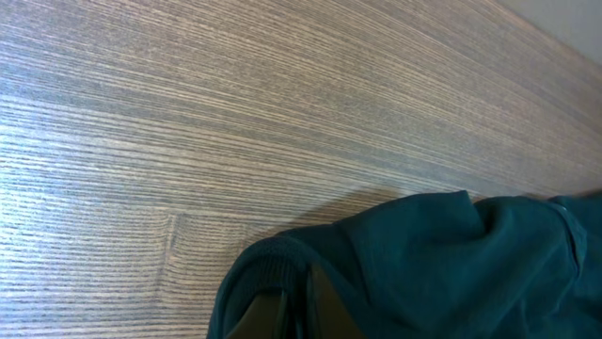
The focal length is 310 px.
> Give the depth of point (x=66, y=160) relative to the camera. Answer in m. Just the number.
0.138
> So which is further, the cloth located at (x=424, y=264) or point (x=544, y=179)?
point (x=544, y=179)
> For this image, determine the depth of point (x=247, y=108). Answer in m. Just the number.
0.182
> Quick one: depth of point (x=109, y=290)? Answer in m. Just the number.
0.134
